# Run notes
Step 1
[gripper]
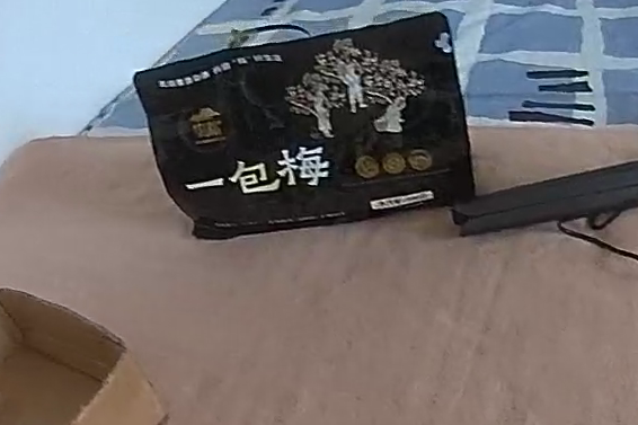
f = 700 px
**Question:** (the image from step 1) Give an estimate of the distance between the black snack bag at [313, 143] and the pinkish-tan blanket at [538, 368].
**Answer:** Around 9 inches.

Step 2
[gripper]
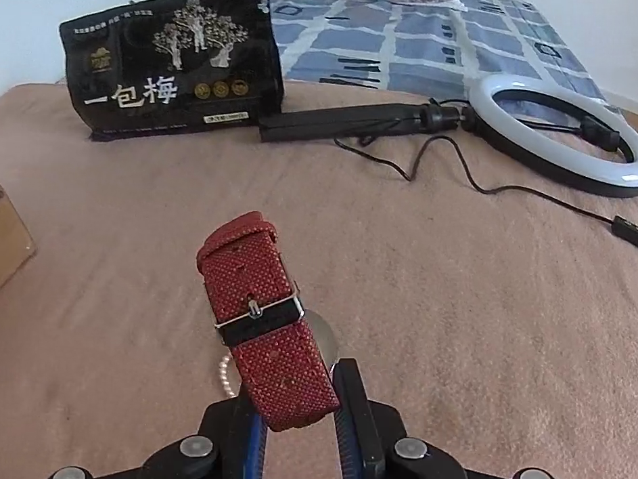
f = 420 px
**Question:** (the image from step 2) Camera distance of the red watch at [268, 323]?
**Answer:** It's roughly 3 inches from the lens.

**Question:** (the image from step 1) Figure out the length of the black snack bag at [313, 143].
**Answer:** Around 9 inches, longest side.

